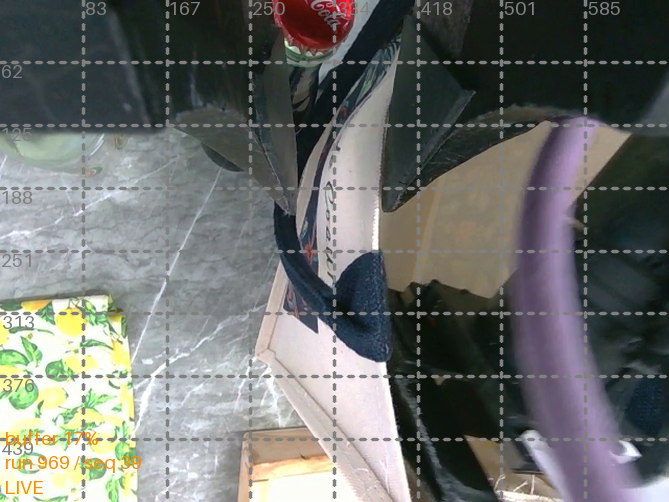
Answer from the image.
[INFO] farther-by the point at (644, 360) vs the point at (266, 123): 0.06 m
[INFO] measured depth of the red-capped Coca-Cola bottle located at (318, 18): 0.13 m
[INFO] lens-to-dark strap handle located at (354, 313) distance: 0.15 m
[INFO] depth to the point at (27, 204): 0.31 m
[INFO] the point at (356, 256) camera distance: 0.15 m
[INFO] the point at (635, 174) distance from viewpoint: 0.13 m
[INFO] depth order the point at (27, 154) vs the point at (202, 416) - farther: The point at (202, 416)
